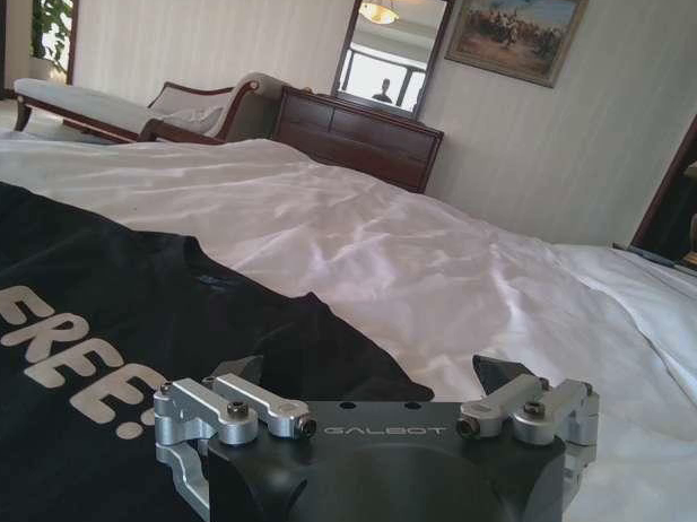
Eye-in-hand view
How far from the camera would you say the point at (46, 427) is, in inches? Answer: 9.7 in
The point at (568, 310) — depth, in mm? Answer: 723 mm
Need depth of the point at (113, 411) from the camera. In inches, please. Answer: 10.6 in
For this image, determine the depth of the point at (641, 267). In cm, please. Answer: 108.3 cm
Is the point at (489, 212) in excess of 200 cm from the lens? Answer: yes
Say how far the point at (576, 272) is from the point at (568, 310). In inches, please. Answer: 16.8 in
